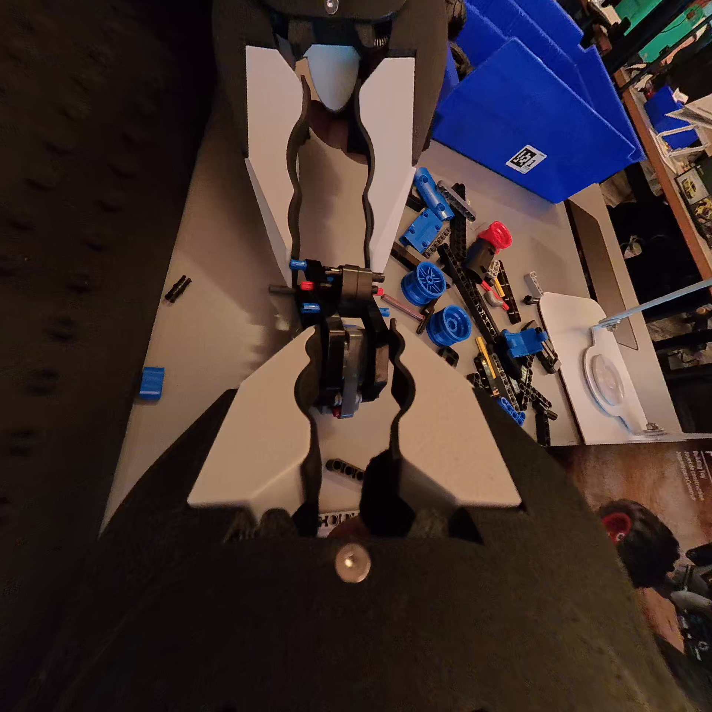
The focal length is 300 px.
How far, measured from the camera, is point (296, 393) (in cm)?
9.1

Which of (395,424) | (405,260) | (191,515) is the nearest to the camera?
(191,515)

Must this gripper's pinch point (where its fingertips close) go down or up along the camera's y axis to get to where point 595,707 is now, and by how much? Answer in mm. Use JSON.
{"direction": "down", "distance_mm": 58}

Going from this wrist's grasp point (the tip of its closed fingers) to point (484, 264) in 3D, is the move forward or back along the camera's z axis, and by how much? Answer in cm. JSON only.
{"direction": "forward", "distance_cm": 14.3}

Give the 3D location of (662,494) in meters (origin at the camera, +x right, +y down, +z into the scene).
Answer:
(0.208, 0.094, 0.203)

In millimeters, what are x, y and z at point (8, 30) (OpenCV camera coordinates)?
(-162, -152, 139)

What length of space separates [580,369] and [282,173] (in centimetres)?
37.4

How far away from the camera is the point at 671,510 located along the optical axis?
0.198 meters

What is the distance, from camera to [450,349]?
24.3 cm

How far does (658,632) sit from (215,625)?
29.8cm

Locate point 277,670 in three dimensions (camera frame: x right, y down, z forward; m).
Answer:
(-0.010, 0.041, 0.039)

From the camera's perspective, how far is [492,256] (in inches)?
12.13

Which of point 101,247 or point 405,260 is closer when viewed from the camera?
point 101,247

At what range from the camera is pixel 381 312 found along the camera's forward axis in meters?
0.158

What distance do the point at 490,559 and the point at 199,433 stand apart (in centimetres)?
7.0

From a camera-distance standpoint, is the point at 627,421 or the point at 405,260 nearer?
the point at 405,260

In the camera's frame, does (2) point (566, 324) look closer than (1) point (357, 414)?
No

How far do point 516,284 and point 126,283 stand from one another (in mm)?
356

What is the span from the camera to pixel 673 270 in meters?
1.445

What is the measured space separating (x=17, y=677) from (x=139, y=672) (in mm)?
110

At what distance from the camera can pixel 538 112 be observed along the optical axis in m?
0.312

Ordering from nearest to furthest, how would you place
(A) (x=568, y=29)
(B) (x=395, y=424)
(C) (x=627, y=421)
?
(B) (x=395, y=424) → (C) (x=627, y=421) → (A) (x=568, y=29)

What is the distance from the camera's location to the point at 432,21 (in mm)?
125

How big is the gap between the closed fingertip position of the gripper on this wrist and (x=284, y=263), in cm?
5.4

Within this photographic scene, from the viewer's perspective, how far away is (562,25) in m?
0.405

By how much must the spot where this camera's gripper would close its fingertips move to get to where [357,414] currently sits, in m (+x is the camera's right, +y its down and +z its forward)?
(0.000, 0.053, 0.042)

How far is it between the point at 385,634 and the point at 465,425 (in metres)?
0.051
